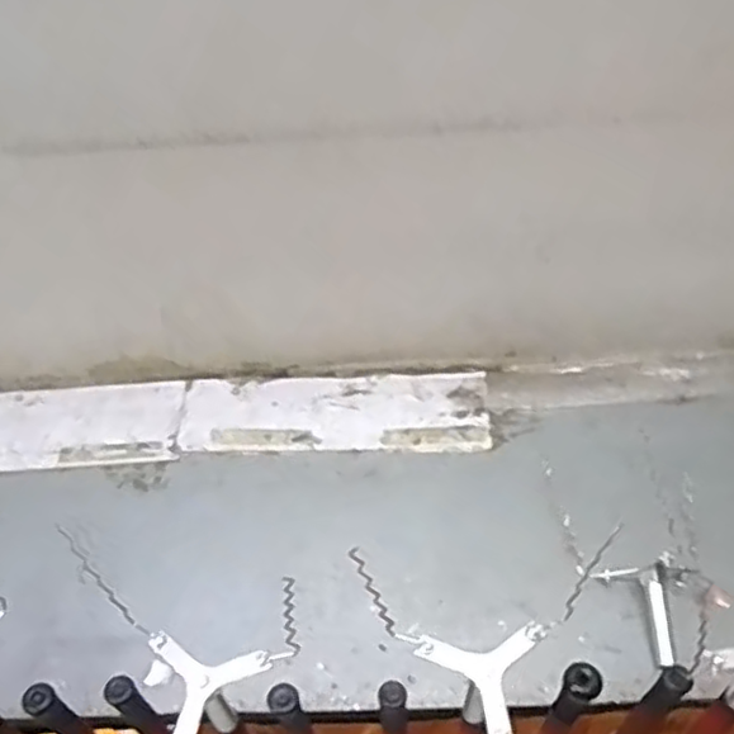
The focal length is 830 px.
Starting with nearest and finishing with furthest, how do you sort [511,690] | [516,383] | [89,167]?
[511,690], [89,167], [516,383]

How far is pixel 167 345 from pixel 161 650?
41.7cm

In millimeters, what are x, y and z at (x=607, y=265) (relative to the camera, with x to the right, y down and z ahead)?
(210, -85, 757)

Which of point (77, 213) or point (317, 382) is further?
point (317, 382)

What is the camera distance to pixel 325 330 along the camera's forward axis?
0.799 m

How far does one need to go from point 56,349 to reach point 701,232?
1.983ft

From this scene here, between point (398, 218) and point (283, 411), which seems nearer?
point (398, 218)

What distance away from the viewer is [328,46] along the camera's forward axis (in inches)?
23.87

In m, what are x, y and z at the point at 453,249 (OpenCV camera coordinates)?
(0.072, -0.097, 0.733)

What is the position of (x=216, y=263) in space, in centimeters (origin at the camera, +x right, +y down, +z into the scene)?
(-13.7, -8.9, 75.8)

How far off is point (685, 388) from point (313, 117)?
0.435 metres

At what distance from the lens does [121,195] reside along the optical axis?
2.298 feet

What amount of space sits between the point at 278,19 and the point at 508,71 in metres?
0.162

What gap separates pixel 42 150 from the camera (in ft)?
2.152

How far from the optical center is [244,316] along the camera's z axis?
2.609 ft

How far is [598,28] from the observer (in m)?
0.604

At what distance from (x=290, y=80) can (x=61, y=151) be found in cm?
18.9

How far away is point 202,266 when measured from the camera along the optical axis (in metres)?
0.760

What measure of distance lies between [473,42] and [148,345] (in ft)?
1.361

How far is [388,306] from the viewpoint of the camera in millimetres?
779

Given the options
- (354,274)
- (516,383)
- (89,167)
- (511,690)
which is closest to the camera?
(511,690)

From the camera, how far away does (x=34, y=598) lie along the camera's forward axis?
0.658 m
